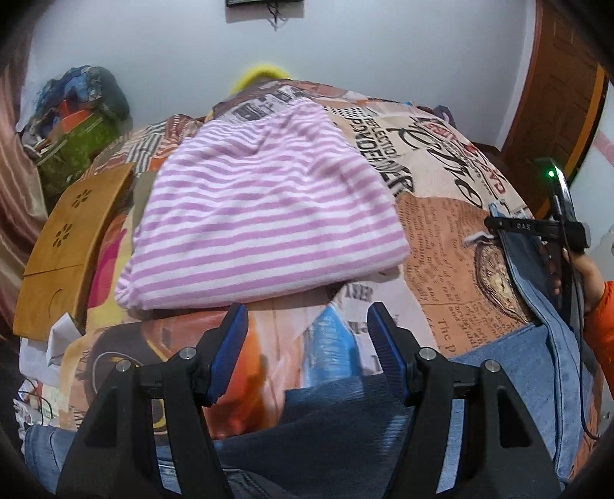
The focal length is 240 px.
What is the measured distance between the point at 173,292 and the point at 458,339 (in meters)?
0.249

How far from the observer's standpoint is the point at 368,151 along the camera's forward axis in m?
0.422

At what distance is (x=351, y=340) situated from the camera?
17.5 centimetres

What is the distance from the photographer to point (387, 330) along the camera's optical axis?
9.0 cm

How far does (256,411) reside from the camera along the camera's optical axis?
0.153 meters

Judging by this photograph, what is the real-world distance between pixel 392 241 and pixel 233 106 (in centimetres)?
52.9

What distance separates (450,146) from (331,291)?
38.7 centimetres

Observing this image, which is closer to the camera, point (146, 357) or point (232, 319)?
point (232, 319)

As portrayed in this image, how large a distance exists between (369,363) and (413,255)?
0.421 ft

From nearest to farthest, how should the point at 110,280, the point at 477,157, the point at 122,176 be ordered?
1. the point at 110,280
2. the point at 477,157
3. the point at 122,176

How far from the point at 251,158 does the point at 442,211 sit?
0.245 metres

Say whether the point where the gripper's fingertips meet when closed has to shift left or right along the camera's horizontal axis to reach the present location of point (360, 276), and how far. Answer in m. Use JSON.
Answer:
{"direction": "right", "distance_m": 0.048}

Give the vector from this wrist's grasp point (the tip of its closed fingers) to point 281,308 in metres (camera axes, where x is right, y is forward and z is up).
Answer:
(-0.023, 0.082, -0.021)

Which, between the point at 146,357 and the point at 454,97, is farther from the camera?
the point at 454,97

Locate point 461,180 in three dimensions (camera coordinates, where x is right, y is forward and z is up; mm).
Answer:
(246, 308, 107)

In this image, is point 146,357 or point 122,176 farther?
point 122,176

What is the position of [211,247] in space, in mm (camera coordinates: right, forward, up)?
(-81, 189, 0)

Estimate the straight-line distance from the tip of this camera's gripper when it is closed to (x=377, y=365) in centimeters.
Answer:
8.0

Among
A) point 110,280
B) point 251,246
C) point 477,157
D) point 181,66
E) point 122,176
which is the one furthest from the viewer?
point 181,66

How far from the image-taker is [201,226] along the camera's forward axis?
0.629 feet

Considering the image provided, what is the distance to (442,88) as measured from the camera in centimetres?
120.1

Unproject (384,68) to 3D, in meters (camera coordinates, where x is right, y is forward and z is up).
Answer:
(0.484, 1.101, 1.122)

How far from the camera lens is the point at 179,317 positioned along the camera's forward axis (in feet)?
0.631

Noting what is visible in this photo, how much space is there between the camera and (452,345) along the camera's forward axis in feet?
0.505

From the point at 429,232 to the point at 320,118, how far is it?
7.54 inches

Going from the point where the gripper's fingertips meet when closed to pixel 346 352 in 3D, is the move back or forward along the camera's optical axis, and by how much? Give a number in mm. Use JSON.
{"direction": "forward", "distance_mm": 36}

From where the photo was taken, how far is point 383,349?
0.288 ft
